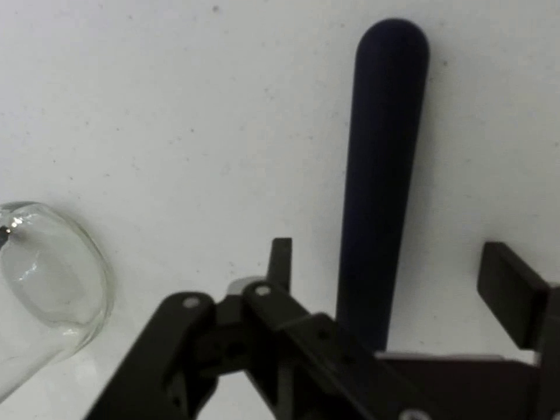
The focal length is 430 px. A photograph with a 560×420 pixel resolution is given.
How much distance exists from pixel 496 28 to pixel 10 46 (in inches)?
8.37

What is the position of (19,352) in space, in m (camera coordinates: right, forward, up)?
(-0.156, 0.272, -0.086)

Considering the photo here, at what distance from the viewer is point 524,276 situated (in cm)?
12.8

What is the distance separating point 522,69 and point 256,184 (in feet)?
0.366

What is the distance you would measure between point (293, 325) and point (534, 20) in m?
0.126

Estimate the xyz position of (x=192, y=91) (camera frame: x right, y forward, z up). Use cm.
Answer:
(-3.7, 18.7, 5.1)

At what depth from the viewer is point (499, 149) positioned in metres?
0.150

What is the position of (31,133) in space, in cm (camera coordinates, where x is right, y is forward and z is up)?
(-12.3, 22.4, 3.8)

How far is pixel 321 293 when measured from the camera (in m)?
0.197

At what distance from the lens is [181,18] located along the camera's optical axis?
0.179m

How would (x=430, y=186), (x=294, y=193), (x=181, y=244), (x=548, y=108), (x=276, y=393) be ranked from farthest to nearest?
(x=181, y=244)
(x=294, y=193)
(x=430, y=186)
(x=548, y=108)
(x=276, y=393)

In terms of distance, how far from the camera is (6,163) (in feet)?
0.775

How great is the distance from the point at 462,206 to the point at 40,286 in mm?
224

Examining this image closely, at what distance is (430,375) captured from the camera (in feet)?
0.290

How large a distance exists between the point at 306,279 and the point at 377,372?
0.117m

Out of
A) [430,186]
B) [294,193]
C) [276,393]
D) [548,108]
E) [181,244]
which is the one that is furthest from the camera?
[181,244]

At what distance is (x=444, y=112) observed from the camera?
0.504 feet

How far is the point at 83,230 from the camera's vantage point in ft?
0.766

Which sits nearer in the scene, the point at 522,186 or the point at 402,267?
the point at 522,186

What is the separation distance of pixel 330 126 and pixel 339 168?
0.056 feet

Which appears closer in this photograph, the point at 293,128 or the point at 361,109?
the point at 361,109

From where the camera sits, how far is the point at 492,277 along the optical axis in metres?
0.150

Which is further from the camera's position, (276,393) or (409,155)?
(409,155)
